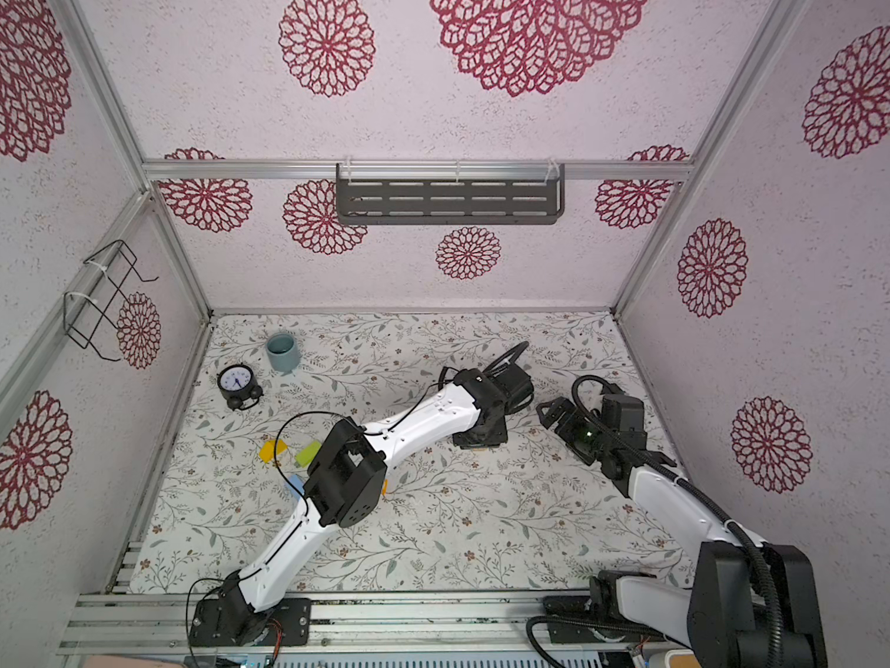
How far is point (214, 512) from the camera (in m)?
0.880
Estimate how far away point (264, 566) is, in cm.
62.5
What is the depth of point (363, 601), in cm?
78.9
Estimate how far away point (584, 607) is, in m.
0.765
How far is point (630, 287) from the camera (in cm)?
120.2
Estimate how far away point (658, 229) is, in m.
1.063
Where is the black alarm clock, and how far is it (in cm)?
(237, 383), 105.0 cm
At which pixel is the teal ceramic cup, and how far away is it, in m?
(284, 354), 1.064 m
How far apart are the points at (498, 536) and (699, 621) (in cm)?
42.1
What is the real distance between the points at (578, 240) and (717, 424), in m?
0.525
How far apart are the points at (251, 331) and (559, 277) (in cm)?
85.9
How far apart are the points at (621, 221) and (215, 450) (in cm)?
110.2
